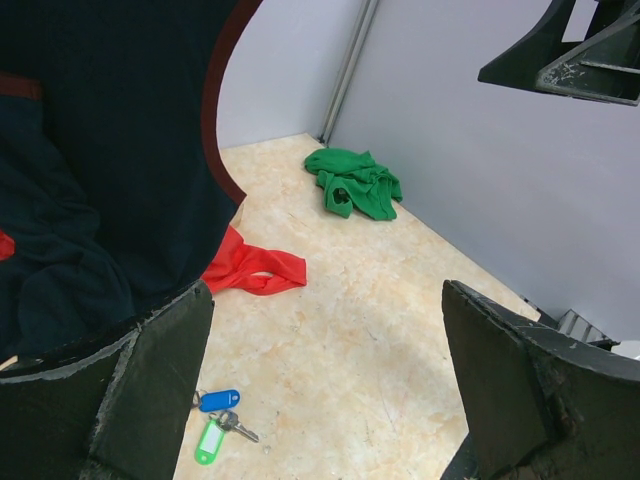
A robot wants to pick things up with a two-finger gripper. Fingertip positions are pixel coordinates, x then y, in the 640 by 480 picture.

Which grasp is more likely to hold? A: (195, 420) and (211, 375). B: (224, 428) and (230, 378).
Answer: B

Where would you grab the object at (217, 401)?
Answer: [[221, 419], [224, 385]]

